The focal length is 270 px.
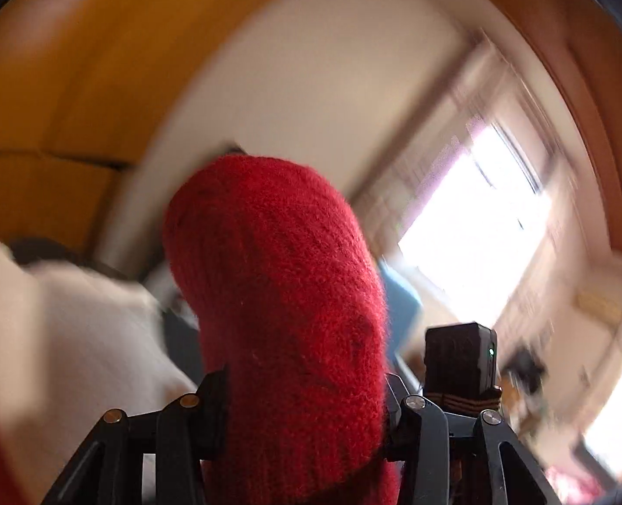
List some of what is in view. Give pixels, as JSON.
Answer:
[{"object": "bright window", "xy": [476, 226]}, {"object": "red knit garment", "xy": [285, 287]}]

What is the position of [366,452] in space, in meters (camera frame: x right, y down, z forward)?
(0.019, 0.064, 0.068)

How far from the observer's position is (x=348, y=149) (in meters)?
1.355

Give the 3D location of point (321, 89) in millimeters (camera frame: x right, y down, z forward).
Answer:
(62, -880, 1254)

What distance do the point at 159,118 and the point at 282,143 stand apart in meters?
0.640

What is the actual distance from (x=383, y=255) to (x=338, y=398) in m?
1.354

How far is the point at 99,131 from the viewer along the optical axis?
2.088 ft

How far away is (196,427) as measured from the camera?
2.71 inches

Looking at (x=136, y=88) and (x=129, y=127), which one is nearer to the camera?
(x=136, y=88)

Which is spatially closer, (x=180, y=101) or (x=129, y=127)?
(x=129, y=127)

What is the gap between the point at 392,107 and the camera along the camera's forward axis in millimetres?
1332

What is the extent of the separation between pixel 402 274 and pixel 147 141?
1.633 m

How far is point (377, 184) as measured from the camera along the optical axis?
52.51 inches

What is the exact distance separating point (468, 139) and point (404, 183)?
60.6cm

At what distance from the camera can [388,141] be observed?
1.372 metres

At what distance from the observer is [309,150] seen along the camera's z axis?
132.7cm

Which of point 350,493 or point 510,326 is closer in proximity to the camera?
point 350,493

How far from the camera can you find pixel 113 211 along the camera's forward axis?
103.3cm
